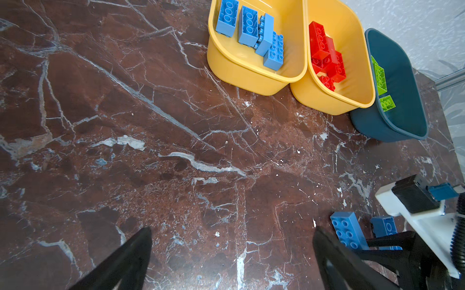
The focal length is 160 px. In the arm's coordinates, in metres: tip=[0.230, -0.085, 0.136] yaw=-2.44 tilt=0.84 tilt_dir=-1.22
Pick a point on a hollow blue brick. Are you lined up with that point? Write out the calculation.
Hollow blue brick: at (247, 15)
Going straight down, the gripper lands at: (193, 217)
Error right in the picture ≈ 0.071 m
Error up in the picture ≈ 0.323 m
Picture right, in the arm's axes = (cos(yaw), sin(yaw)) = (cos(-2.44), sin(-2.44)) = (-0.764, -0.645)
Picture up, in the arm's axes = (-sin(yaw), cos(yaw)) = (0.645, -0.764)
Move = error right × picture right + error up × picture up = 0.071 × (-0.764, -0.645) + 0.323 × (0.645, -0.764) = (0.154, -0.293) m
New position = tip + move = (0.230, -0.085) + (0.154, -0.293) = (0.384, -0.378) m
Length of the move = √(0.154² + (-0.293)²) = 0.331 m
Lined up (within 0.02 m)? 0.331 ≥ 0.02, so no
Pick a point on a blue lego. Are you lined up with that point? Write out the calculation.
Blue lego: at (344, 221)
Going straight down, the gripper lands at: (193, 217)
Error right in the picture ≈ 0.234 m
Error up in the picture ≈ -0.012 m
Picture right, in the arm's axes = (cos(yaw), sin(yaw)) = (cos(-2.44), sin(-2.44)) = (-0.764, -0.645)
Picture up, in the arm's axes = (-sin(yaw), cos(yaw)) = (0.645, -0.764)
Move = error right × picture right + error up × picture up = 0.234 × (-0.764, -0.645) + (-0.012) × (0.645, -0.764) = (-0.187, -0.142) m
New position = tip + move = (0.230, -0.085) + (-0.187, -0.142) = (0.043, -0.227) m
Length of the move = √((-0.187)² + (-0.142)²) = 0.235 m
Lined up (within 0.02 m)? 0.235 ≥ 0.02, so no
